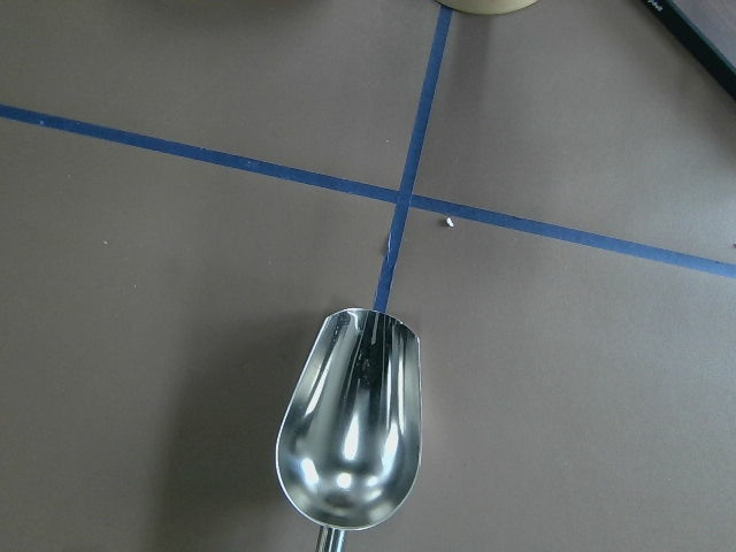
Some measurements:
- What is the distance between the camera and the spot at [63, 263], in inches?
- About 15.9 inches.
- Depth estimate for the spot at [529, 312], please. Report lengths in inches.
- About 16.0 inches.
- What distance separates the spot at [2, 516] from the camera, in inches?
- About 15.3 inches.
